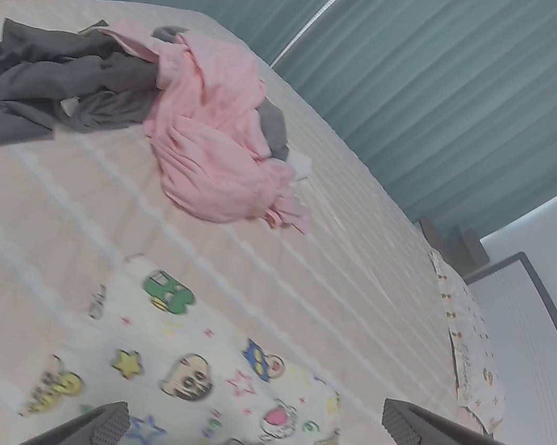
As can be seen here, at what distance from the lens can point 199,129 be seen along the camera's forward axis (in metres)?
0.35

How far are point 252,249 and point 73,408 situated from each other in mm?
301

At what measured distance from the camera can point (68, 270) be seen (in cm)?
19.9

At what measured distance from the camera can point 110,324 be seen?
17.2 centimetres

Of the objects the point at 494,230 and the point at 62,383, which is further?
the point at 494,230

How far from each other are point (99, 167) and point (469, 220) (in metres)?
2.00

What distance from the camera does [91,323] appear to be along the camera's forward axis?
16.1 cm

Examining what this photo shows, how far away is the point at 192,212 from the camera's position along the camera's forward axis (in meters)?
0.34

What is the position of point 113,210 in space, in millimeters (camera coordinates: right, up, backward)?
(-178, 18, -269)

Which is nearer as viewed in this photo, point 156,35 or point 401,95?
point 156,35

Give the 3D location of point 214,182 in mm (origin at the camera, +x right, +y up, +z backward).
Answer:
(-78, 50, -330)

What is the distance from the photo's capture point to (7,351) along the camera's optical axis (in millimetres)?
127

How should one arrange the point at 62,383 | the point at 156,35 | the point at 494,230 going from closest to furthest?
the point at 62,383, the point at 156,35, the point at 494,230

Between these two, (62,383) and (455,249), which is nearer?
(62,383)

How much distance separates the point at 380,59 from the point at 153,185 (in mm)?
1421

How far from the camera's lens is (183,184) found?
0.32 m

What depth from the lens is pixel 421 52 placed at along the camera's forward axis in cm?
122.0

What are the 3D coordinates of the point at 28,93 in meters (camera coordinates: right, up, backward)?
(-0.267, 0.158, -0.221)

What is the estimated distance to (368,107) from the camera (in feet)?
4.71

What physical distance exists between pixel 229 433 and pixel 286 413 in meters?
0.07

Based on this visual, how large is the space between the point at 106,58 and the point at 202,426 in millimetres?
448

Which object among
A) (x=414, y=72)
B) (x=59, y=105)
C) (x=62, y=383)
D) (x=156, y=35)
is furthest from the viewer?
(x=414, y=72)

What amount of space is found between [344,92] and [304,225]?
119.0 cm
